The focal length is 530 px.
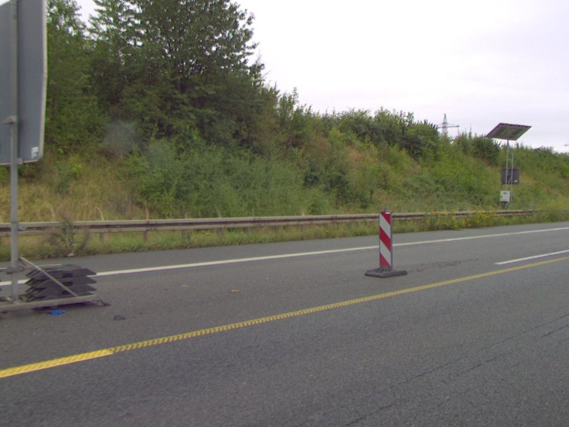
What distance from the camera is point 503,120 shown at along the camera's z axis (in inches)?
1400

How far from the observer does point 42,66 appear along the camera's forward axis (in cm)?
592

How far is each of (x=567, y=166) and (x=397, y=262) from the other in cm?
6328

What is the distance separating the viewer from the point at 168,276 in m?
9.37

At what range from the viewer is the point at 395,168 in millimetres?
35463

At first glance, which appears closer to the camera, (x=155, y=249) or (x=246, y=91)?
(x=155, y=249)

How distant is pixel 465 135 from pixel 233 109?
107 feet

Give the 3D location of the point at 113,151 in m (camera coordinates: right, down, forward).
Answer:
(-7.13, -2.48, 21.23)

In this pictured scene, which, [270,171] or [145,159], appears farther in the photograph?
[270,171]

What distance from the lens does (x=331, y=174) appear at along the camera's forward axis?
27.1 m

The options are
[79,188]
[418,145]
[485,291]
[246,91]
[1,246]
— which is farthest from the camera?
[418,145]

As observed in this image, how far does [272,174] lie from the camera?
2275cm

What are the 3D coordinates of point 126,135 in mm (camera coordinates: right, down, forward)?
(-6889, -3265, 22227)

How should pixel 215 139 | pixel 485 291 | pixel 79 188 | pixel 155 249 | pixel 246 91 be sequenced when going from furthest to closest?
pixel 246 91 > pixel 215 139 > pixel 79 188 > pixel 155 249 > pixel 485 291

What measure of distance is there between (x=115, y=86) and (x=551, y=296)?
2007cm

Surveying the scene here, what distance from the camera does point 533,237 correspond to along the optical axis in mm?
19893

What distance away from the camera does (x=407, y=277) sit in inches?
391

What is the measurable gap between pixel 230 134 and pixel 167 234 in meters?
10.00

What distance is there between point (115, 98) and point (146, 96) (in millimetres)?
2057

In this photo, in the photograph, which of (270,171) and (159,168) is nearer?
(159,168)

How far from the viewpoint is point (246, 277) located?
9.36 m

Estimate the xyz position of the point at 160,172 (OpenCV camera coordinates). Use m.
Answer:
(-4.82, -1.55, 20.06)

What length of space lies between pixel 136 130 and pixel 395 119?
22743 mm
